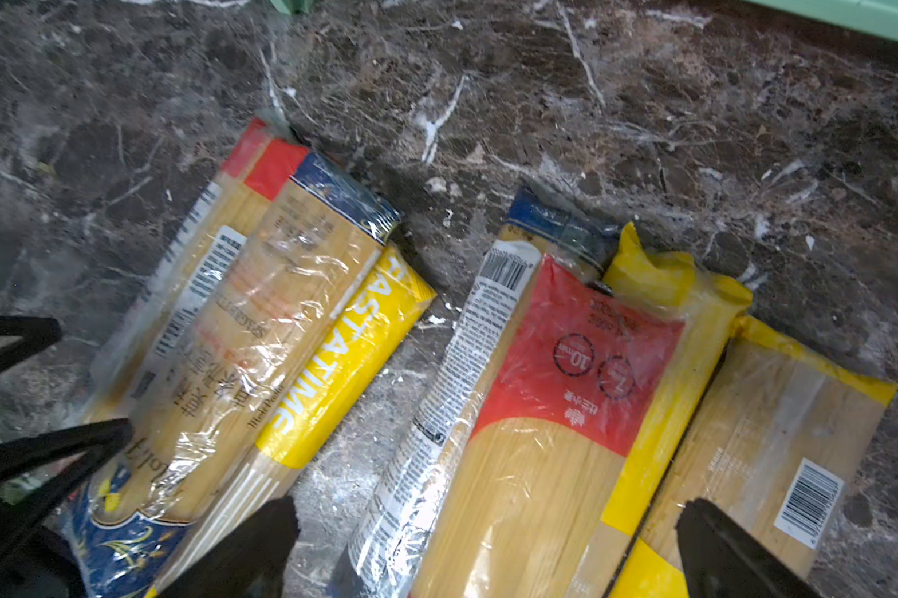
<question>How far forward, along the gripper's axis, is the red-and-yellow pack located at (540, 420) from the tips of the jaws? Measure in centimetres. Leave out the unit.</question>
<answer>8.6</answer>
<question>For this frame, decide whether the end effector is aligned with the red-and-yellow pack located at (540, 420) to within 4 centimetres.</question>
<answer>Nope.</answer>
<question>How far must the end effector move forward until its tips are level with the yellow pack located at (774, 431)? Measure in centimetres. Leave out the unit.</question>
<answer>9.8</answer>
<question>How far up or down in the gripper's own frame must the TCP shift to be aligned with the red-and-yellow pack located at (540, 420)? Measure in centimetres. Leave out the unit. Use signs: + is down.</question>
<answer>5.1</answer>
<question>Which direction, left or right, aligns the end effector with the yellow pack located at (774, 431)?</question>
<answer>right</answer>
